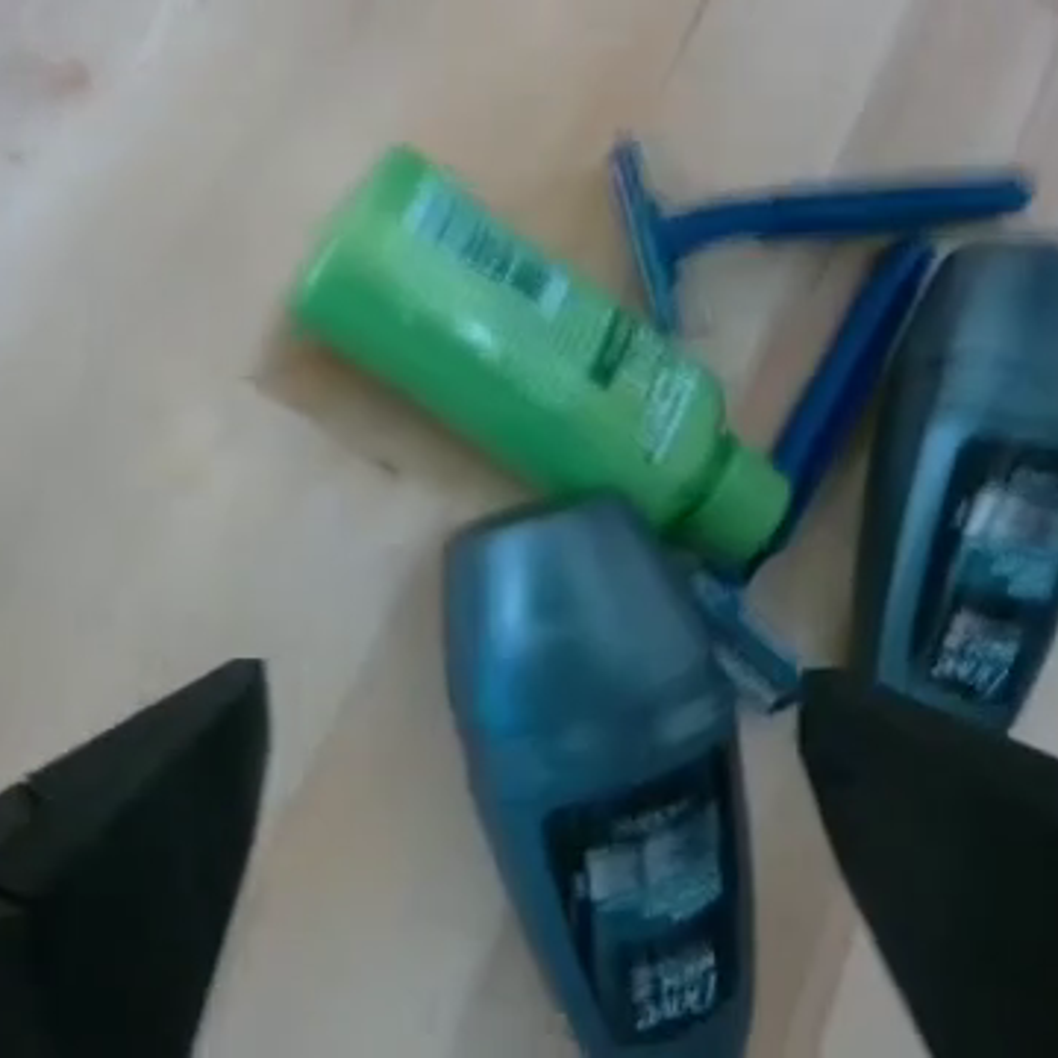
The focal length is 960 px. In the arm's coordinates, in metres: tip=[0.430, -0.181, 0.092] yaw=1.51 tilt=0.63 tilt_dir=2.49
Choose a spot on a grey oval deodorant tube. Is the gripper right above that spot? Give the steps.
Grey oval deodorant tube: at (601, 771)
Going straight down, the gripper lands at: (361, 702)
Offset right in the picture ≈ 0.026 m
Offset up in the picture ≈ -0.010 m
Picture right, in the arm's axes = (cos(yaw), sin(yaw)) = (cos(1.51), sin(1.51)) = (0.061, 0.998)
Picture up, in the arm's axes = (-sin(yaw), cos(yaw)) = (-0.998, 0.061)
Move = offset right * picture right + offset up * picture up = 0.026 * (0.061, 0.998) + (-0.010) * (-0.998, 0.061) = (0.012, 0.025) m
Target = tip + move = (0.430, -0.181) + (0.012, 0.025) = (0.442, -0.156) m
Length of the move = sqrt(0.012^2 + 0.025^2) = 0.028 m
Lined up (within 0.02 m)? 0.028 >= 0.02, so no
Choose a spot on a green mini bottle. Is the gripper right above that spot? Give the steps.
Green mini bottle: at (518, 318)
Going straight down, the gripper lands at: (361, 702)
Offset right in the picture ≈ 0.017 m
Offset up in the picture ≈ 0.064 m
Picture right, in the arm's axes = (cos(yaw), sin(yaw)) = (cos(1.51), sin(1.51)) = (0.061, 0.998)
Picture up, in the arm's axes = (-sin(yaw), cos(yaw)) = (-0.998, 0.061)
Move = offset right * picture right + offset up * picture up = 0.017 * (0.061, 0.998) + 0.064 * (-0.998, 0.061) = (-0.063, 0.021) m
Target = tip + move = (0.430, -0.181) + (-0.063, 0.021) = (0.367, -0.160) m
Length of the move = sqrt((-0.063)^2 + 0.021^2) = 0.066 m
Lined up (within 0.02 m)? 0.066 >= 0.02, so no
